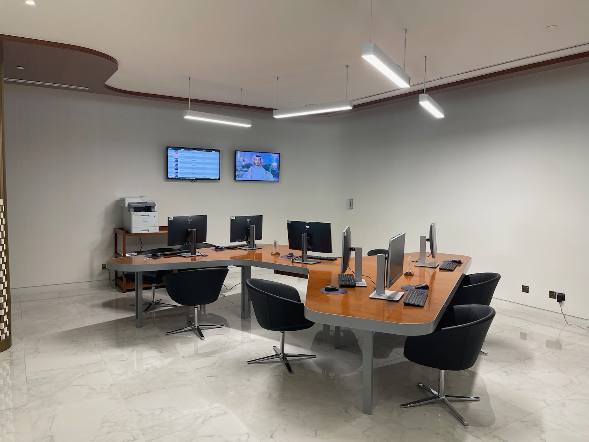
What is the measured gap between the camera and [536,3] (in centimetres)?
330

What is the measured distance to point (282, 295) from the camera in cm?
394

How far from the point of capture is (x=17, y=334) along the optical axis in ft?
14.5

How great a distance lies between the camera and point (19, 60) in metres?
4.57

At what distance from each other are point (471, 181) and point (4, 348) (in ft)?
20.7

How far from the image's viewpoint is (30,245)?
5.98 m

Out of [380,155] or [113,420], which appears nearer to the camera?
[113,420]

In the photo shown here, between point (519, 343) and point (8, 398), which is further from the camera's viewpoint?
point (519, 343)

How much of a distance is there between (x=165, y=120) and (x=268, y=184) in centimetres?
231

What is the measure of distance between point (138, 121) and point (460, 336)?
238 inches

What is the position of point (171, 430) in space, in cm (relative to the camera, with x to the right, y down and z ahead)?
(-83, 141, 268)

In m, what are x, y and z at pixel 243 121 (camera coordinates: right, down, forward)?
(-0.81, -1.57, 6.30)

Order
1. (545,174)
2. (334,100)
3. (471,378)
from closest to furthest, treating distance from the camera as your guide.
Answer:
(471,378)
(545,174)
(334,100)

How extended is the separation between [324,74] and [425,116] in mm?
2402

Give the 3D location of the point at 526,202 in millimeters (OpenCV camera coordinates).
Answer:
(3198, -254, 5496)

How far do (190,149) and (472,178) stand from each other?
4.76m

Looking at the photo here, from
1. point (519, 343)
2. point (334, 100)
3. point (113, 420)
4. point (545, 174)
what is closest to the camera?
point (113, 420)

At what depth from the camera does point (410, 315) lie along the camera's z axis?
8.96 feet

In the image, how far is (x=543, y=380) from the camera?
11.4ft

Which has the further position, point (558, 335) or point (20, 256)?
point (20, 256)

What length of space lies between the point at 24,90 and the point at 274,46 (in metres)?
4.01

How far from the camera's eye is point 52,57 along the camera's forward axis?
14.7ft

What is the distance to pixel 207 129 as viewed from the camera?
24.3 ft
